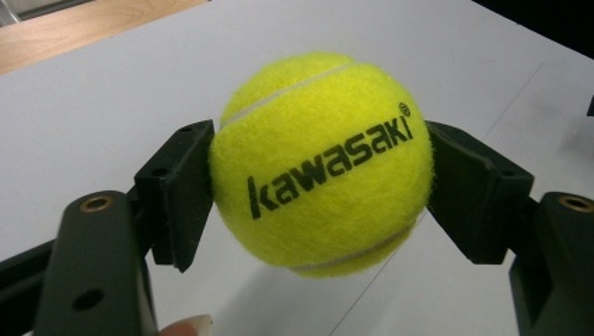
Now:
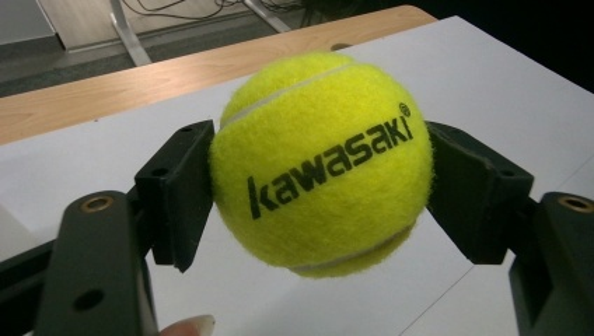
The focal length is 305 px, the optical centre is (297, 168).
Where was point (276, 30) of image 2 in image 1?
out of view
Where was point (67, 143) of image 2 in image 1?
out of view
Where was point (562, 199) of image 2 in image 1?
on the gripper
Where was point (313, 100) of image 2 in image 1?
moved
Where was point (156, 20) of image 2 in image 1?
out of view
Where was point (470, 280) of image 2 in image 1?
[374, 293]
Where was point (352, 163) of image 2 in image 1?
moved
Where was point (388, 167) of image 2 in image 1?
moved
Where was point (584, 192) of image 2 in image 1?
[510, 141]
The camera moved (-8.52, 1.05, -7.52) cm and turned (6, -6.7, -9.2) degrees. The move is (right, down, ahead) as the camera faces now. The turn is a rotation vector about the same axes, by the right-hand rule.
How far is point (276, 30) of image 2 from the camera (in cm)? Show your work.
Match in image 1: out of view, so can't triangulate
Estimated depth ~ 175.2 cm
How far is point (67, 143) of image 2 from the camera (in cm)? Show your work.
Match in image 1: out of view, so can't triangulate
Estimated depth ~ 27.6 cm
